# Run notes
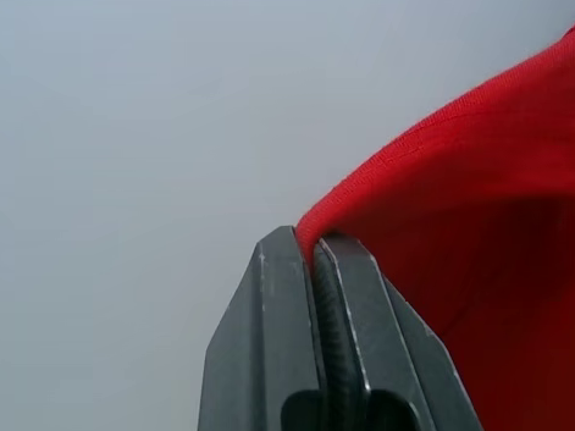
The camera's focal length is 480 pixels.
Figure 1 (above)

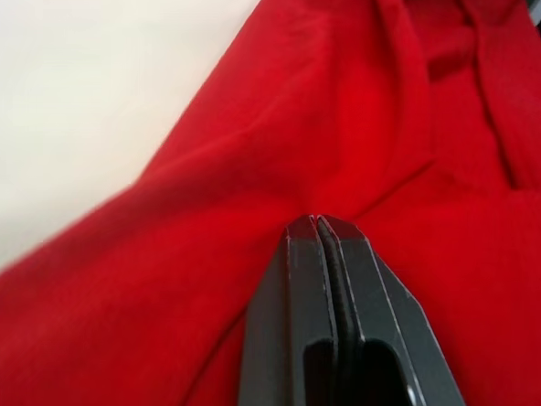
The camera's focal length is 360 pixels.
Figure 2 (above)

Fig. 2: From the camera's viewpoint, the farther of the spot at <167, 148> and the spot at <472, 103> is the spot at <472, 103>.
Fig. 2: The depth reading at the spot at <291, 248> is 2.8 inches.
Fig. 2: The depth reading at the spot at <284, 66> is 5.2 inches.
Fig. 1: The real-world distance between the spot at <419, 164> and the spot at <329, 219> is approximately 0.8 inches.
